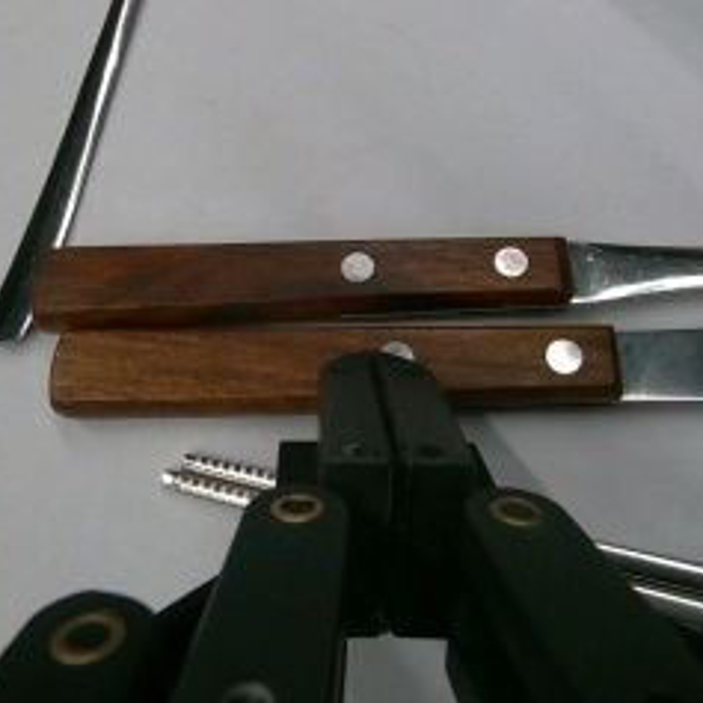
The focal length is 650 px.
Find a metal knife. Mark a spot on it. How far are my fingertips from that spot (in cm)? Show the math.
Where the fingertips would meet: pixel (355, 393), depth ≈ 11.2 cm
Metal knife: pixel (129, 372), depth ≈ 11.1 cm
Ahead = object depth - fingertip depth = 11.1 - 11.2 = -0.1 cm
Right of the fingertips ≈ -3.9 cm
Down from the fingertips ≈ -0.4 cm
Distance = √(ahead² + right² + down²) = √((-0.1)² + (-3.9)² + (-0.4)²) = 3.9 cm
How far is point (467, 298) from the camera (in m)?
0.11
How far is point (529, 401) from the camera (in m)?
0.11
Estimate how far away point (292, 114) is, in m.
0.14
